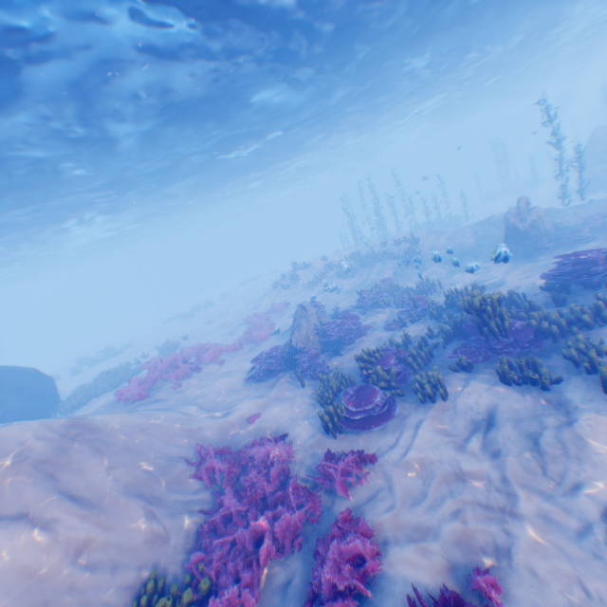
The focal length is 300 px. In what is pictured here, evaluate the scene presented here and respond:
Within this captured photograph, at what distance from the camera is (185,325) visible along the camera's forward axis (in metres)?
31.0

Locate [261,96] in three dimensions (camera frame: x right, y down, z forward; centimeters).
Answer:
(-230, -1131, 1656)

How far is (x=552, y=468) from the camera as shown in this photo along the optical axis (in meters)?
5.58

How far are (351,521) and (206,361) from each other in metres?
11.5

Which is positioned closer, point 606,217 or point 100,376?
point 606,217

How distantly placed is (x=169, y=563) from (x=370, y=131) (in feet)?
129

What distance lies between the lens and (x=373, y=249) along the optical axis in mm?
24828

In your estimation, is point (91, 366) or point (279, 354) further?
point (91, 366)

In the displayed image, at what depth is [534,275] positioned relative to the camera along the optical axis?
1144 centimetres

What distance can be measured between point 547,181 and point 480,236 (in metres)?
30.7

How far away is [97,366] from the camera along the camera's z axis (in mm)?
28188

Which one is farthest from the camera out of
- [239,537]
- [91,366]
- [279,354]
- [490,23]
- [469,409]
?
[91,366]

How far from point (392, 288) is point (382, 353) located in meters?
8.89

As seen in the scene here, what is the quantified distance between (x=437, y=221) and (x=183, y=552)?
117 ft

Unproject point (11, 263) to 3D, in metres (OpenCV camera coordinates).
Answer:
(-32.79, -4.53, 34.12)

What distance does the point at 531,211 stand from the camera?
15.4m

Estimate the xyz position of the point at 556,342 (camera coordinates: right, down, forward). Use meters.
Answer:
(6.56, 1.02, 7.88)

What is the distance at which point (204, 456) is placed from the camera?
8273mm

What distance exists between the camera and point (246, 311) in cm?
2827

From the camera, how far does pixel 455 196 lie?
213 feet

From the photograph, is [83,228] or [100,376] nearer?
[100,376]

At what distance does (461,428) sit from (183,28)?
47.3ft

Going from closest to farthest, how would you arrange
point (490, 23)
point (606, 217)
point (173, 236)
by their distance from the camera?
point (606, 217) < point (490, 23) < point (173, 236)
